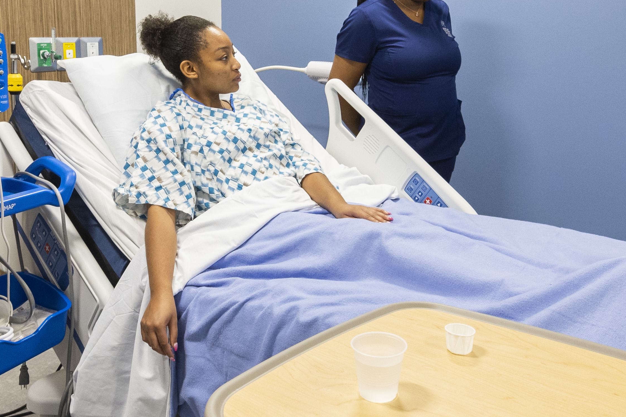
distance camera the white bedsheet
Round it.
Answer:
roughly 1.8 m
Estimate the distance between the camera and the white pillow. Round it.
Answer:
roughly 2.4 m
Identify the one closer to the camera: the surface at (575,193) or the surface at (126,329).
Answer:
the surface at (126,329)
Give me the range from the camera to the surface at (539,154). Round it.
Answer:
roughly 3.2 m
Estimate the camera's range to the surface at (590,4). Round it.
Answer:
roughly 3.0 m
